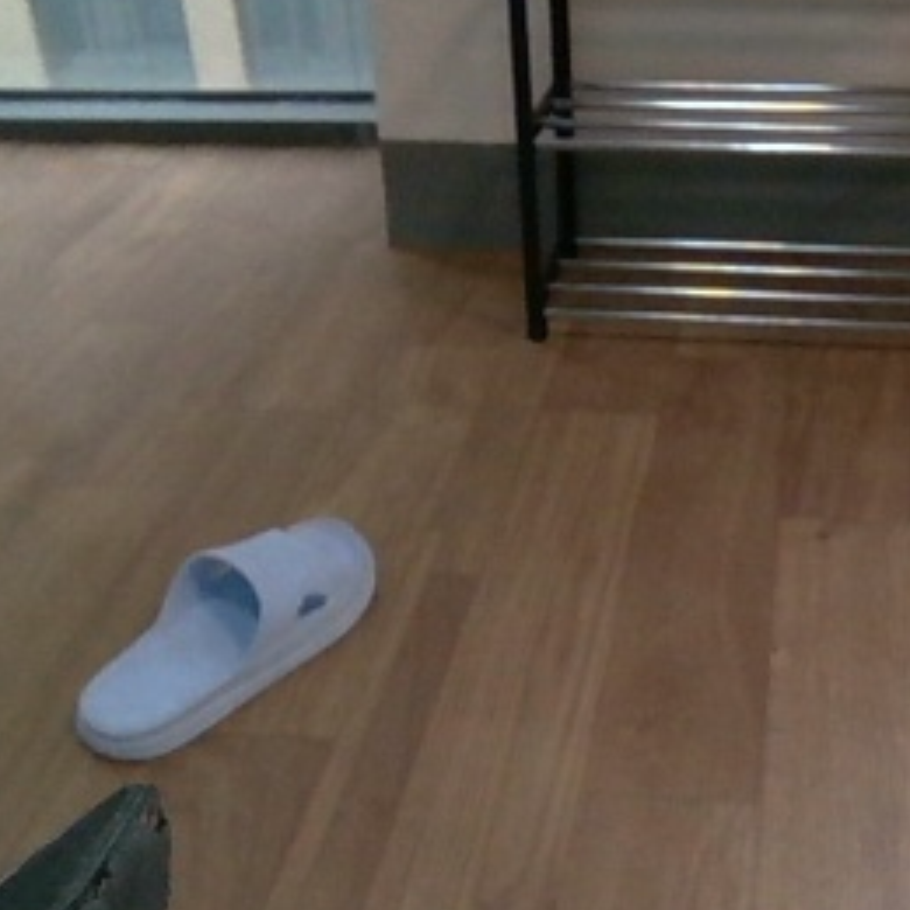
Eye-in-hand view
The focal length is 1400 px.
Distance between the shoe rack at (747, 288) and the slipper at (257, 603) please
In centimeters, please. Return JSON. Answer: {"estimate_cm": 72.9}
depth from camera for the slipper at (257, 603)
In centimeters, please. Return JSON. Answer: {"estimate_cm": 89.3}
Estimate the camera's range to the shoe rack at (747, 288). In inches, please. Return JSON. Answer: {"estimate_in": 57.2}
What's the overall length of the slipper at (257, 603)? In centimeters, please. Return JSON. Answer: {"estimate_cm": 22.5}
